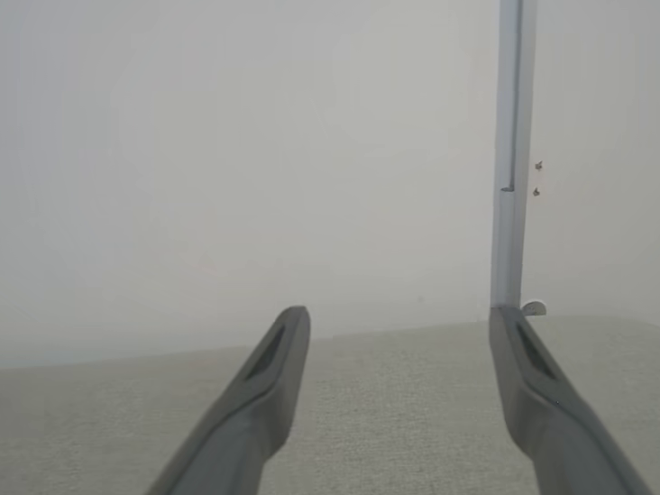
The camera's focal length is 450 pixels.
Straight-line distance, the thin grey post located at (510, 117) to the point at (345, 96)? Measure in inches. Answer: A string stretched from the thin grey post located at (510, 117) to the point at (345, 96) would measure 8.5 inches.
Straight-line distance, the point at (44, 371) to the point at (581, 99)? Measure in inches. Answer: A string stretched from the point at (44, 371) to the point at (581, 99) would measure 27.6 inches.
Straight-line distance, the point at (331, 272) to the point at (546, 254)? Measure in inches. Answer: A string stretched from the point at (331, 272) to the point at (546, 254) would measure 12.7 inches.
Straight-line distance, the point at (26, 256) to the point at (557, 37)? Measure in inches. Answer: A string stretched from the point at (26, 256) to the point at (557, 37) would measure 28.3 inches.
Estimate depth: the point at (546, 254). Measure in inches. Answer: The depth of the point at (546, 254) is 25.0 inches.
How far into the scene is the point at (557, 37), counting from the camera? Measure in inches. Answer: In this image, the depth of the point at (557, 37) is roughly 20.9 inches.
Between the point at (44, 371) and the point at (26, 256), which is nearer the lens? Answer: Measured from the camera, the closer of the point at (26, 256) and the point at (44, 371) is the point at (44, 371).
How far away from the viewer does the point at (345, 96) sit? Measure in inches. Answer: The distance between the camera and the point at (345, 96) comes out to 21.0 inches.
